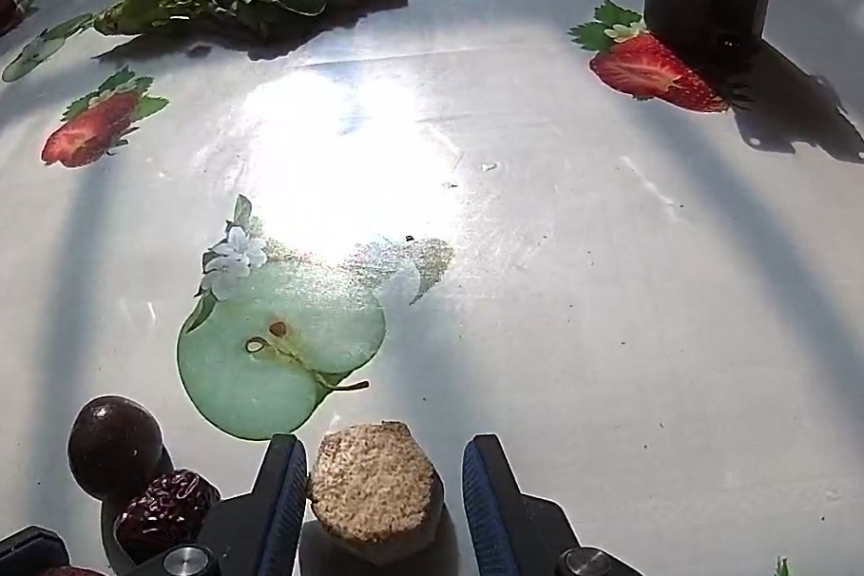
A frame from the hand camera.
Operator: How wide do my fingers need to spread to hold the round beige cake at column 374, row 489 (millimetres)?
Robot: 25 mm
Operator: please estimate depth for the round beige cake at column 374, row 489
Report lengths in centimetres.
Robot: 11.1 cm
